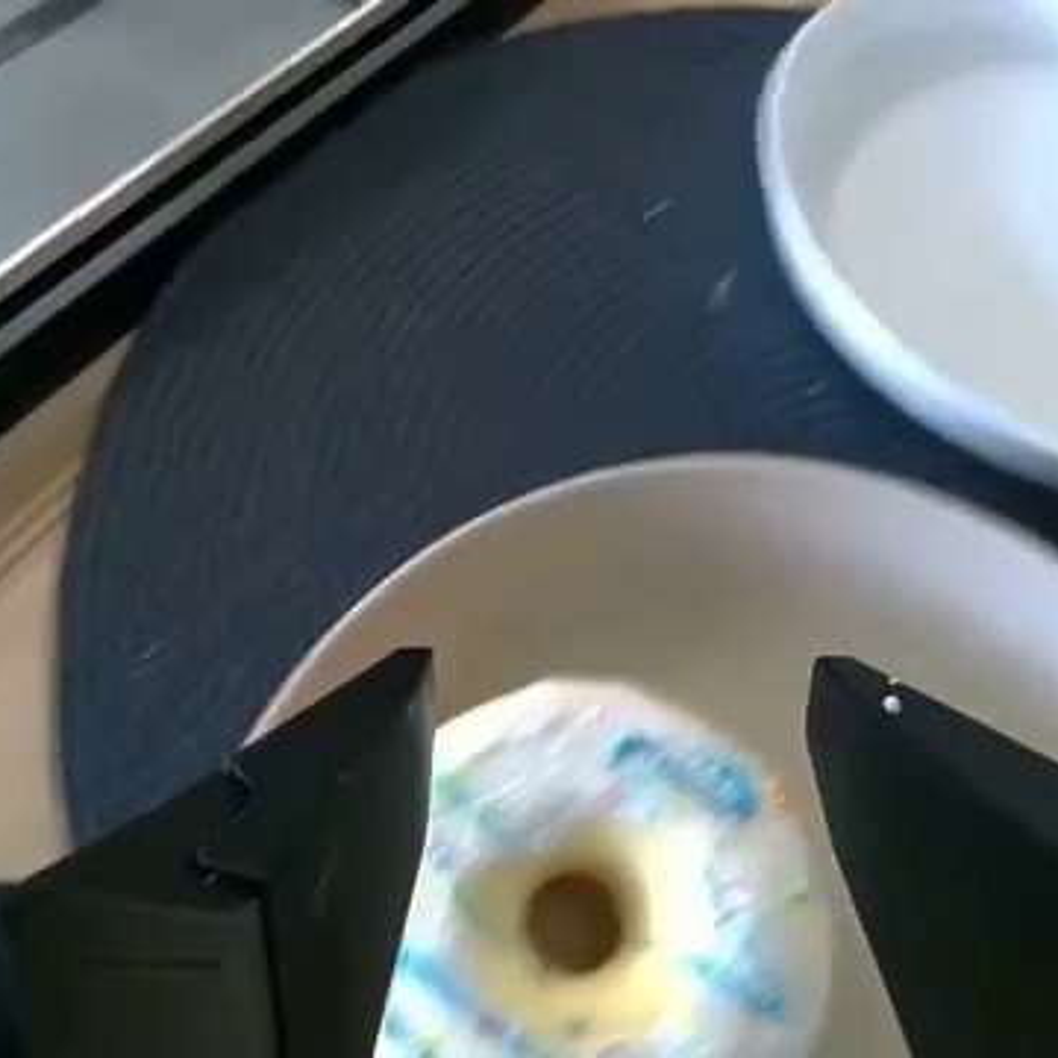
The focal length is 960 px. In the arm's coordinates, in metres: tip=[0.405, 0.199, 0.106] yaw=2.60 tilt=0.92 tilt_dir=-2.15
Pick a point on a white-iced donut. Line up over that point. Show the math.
White-iced donut: at (580, 894)
Where the gripper would land: (601, 839)
Error right in the picture ≈ -0.003 m
Error up in the picture ≈ -0.008 m
Picture right, in the arm's axes = (cos(yaw), sin(yaw)) = (cos(2.60), sin(2.60)) = (-0.857, 0.516)
Picture up, in the arm's axes = (-sin(yaw), cos(yaw)) = (-0.516, -0.857)
Move = error right × picture right + error up × picture up = -0.003 × (-0.857, 0.516) + (-0.008) × (-0.516, -0.857) = (0.007, 0.005) m
Goal = tip + move = (0.405, 0.199) + (0.007, 0.005) = (0.412, 0.204) m
Length of the move = √(0.007² + 0.005²) = 0.009 m
Lined up to begin with (within 0.02 m)? 0.009 < 0.02, so yes
